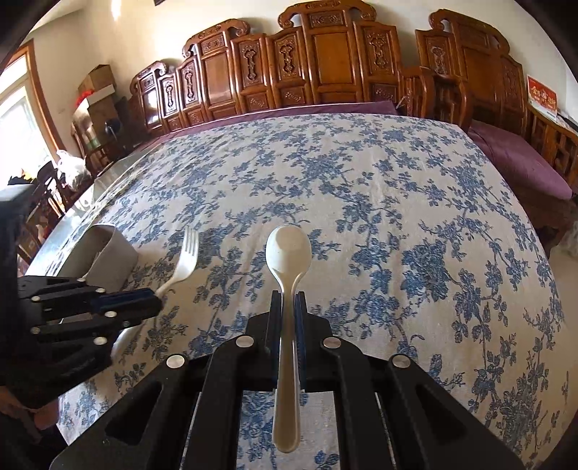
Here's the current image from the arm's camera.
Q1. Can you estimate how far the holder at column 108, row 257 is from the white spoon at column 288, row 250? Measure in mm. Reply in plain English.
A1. Close to 228 millimetres.

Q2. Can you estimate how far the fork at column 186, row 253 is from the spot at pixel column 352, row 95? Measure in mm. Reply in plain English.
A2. Close to 1119 millimetres.

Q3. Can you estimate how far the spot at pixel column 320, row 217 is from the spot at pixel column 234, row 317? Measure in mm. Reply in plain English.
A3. Close to 136 millimetres.

